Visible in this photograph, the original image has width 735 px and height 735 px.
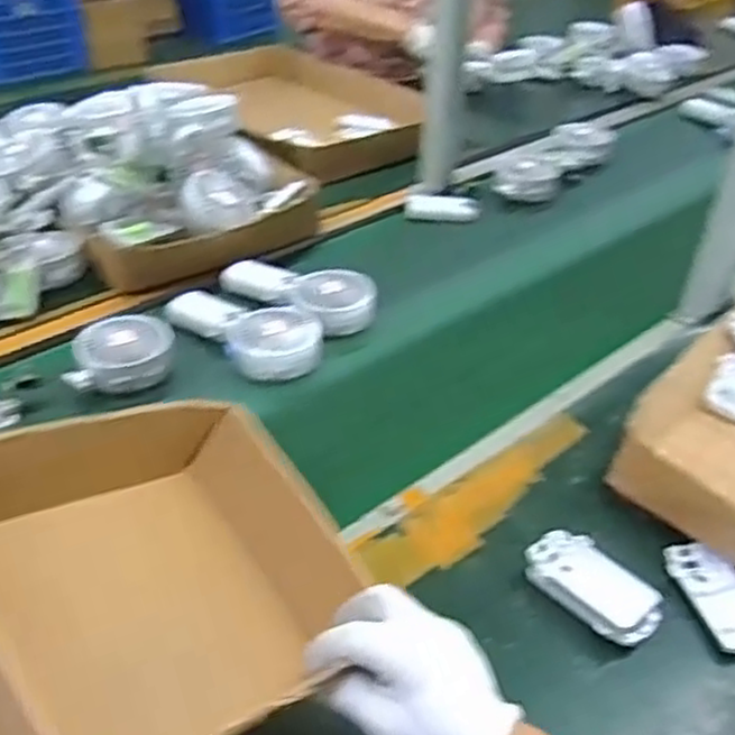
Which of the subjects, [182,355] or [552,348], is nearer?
[182,355]

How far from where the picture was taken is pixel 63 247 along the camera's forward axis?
3.074 ft

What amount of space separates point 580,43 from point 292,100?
0.58 m

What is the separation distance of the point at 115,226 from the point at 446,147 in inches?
18.73

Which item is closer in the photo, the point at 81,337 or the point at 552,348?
the point at 81,337

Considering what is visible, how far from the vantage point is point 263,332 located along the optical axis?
2.711 feet

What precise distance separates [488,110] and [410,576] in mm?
1209

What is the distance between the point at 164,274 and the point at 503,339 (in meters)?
0.43

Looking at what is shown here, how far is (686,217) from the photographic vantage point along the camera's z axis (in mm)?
1126

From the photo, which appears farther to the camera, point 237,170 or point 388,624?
point 237,170

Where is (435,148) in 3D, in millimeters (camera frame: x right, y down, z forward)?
(96, -304, 1152)

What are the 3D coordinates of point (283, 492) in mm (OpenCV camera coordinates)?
(-53, 79, 507)

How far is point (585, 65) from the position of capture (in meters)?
1.58

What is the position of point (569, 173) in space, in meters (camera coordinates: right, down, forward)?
(0.297, -0.284, 1.207)

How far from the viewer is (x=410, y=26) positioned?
1.51 m

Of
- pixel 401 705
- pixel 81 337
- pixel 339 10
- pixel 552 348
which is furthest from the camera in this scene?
pixel 339 10

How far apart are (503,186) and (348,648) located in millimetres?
864

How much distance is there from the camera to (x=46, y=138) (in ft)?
3.41

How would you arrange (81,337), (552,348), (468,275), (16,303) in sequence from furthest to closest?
(468,275), (552,348), (16,303), (81,337)

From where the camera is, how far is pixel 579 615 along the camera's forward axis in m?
0.59

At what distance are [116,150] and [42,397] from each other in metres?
0.34

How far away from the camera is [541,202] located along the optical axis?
123.1 centimetres

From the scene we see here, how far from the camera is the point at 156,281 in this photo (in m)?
0.98
